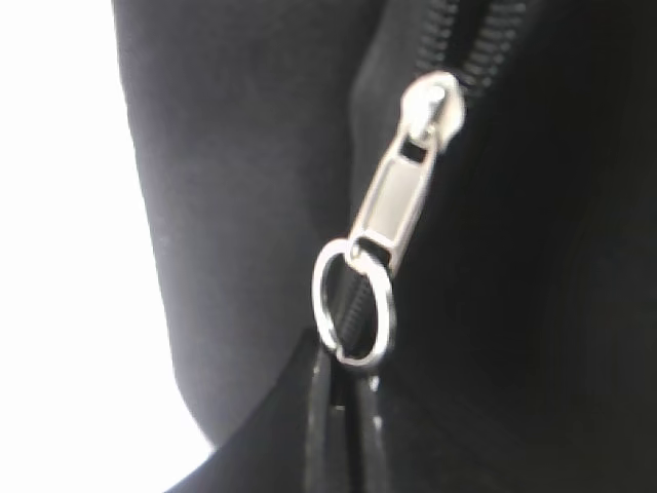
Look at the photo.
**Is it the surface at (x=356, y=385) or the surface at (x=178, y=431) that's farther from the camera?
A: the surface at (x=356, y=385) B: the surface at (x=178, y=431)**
B

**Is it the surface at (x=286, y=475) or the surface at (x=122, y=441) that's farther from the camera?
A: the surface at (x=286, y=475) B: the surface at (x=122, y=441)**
B

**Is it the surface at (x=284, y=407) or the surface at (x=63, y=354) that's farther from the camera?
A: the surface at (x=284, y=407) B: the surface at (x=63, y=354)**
B

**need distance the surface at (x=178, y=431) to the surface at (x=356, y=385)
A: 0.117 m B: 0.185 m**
A

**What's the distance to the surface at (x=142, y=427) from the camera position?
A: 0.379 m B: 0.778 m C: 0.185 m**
C

